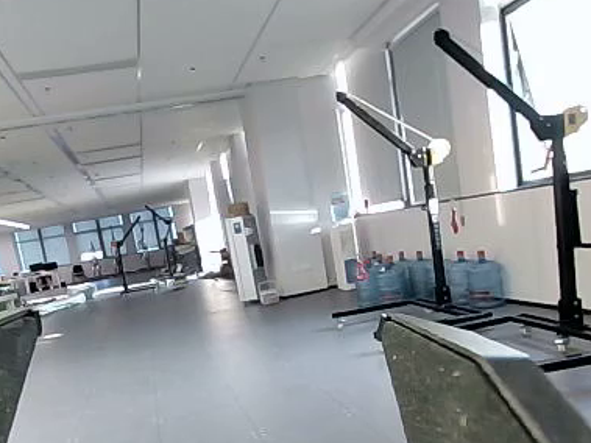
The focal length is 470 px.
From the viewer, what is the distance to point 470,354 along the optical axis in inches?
2.80

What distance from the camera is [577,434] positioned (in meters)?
0.060

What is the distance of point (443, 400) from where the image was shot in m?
0.077

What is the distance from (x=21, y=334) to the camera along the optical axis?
84 mm
